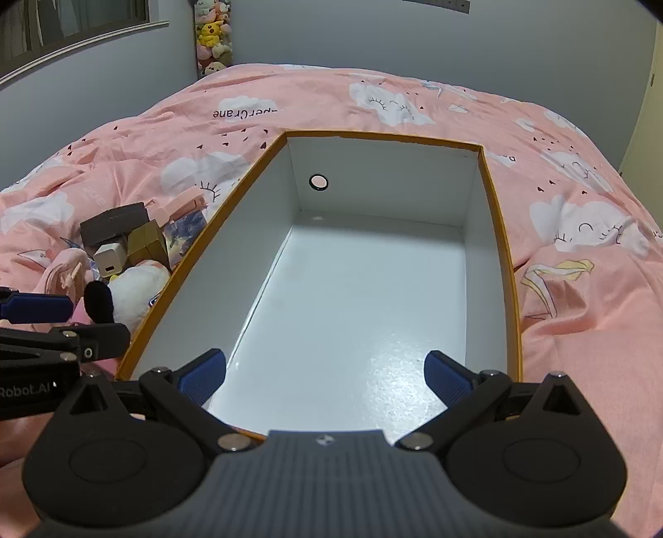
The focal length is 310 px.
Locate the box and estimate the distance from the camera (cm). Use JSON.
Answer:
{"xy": [385, 182], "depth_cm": 33.7}

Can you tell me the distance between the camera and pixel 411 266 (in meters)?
0.32

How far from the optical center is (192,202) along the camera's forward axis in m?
0.41

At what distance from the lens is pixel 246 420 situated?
232 mm

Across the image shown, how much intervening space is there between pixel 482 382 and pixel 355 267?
0.830 ft

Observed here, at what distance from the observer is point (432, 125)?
69.0 centimetres

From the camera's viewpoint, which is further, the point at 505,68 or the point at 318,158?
the point at 505,68

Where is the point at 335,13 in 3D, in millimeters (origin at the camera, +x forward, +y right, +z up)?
(1440, 64, 1698)

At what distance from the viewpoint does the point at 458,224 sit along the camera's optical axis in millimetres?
351

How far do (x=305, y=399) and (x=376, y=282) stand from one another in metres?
0.14

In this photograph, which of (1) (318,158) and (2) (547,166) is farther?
(2) (547,166)

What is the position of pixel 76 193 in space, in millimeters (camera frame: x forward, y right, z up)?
(338, -372, 128)

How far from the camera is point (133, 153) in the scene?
1.570ft

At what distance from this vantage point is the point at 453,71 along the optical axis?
1.53 meters

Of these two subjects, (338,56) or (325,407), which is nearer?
(325,407)

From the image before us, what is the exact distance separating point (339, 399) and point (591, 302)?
231 mm

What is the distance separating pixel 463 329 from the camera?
26.9 centimetres

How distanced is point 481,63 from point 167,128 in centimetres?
189.6
